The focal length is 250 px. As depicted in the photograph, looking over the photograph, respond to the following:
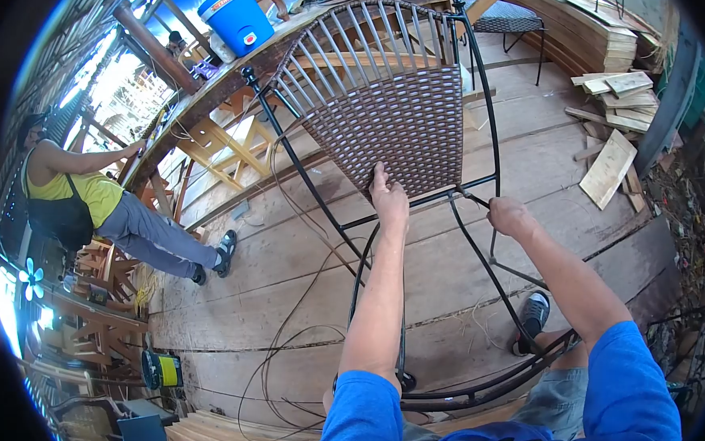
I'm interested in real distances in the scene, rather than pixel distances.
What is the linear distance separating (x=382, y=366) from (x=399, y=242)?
195mm

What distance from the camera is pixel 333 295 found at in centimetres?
99.8

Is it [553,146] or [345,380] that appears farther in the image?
[553,146]

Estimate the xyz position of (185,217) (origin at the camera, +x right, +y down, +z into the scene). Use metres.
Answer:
(-1.465, -0.035, 1.785)

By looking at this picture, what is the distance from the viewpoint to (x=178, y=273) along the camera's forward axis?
122.4cm

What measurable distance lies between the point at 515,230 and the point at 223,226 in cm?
156.7

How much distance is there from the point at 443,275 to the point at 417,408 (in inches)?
24.07

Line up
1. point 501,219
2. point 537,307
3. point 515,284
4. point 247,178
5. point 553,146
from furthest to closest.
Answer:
point 247,178 → point 553,146 → point 515,284 → point 537,307 → point 501,219

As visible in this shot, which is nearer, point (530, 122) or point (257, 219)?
point (530, 122)

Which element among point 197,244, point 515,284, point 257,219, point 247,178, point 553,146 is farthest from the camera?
point 247,178

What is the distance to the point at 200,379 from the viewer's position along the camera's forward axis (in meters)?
1.075

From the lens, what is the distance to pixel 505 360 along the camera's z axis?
645 mm

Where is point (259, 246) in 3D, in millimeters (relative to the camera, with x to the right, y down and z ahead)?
(-495, 135, 1235)

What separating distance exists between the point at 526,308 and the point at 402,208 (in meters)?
0.686

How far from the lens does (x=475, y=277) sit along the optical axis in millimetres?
819

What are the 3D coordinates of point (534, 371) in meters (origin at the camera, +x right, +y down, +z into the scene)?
(0.281, 0.237, 0.249)

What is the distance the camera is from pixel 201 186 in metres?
1.736

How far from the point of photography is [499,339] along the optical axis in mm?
687

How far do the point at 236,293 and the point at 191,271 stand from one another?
0.408m

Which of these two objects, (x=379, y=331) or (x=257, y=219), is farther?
(x=257, y=219)

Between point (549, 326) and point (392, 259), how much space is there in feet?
2.437

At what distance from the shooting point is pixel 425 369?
744 millimetres

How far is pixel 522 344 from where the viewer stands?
1.961ft
